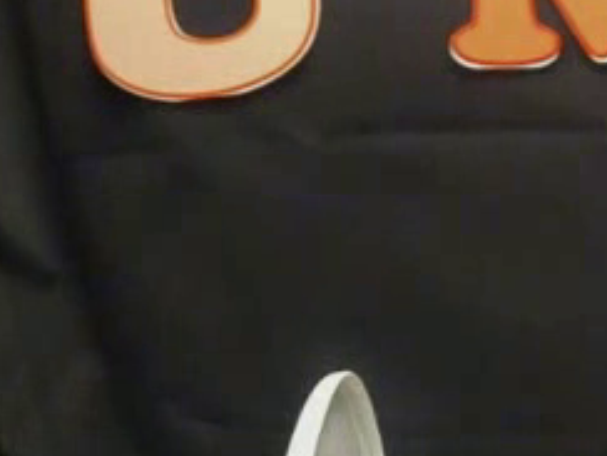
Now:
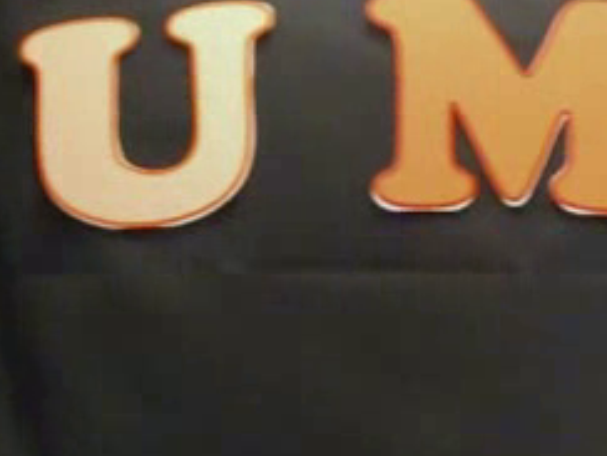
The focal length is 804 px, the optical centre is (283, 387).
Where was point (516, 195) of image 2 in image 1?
[603, 52]
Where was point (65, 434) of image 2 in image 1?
[134, 320]
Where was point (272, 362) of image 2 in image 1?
[353, 236]
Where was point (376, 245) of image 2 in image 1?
[457, 108]
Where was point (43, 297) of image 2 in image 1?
[102, 180]
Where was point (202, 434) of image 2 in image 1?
[282, 317]
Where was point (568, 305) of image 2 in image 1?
out of view
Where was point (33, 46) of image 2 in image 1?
out of view
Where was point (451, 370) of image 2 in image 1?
[544, 239]
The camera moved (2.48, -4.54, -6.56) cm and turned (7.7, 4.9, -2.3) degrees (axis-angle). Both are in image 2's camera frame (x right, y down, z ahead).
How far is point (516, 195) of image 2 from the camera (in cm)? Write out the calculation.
In image 1: (603, 52)
Lens distortion: too large to triangulate
Depth ≈ 103.7 cm
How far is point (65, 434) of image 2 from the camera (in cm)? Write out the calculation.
In image 1: (134, 320)
Lens distortion: too large to triangulate
Depth ≈ 127.5 cm
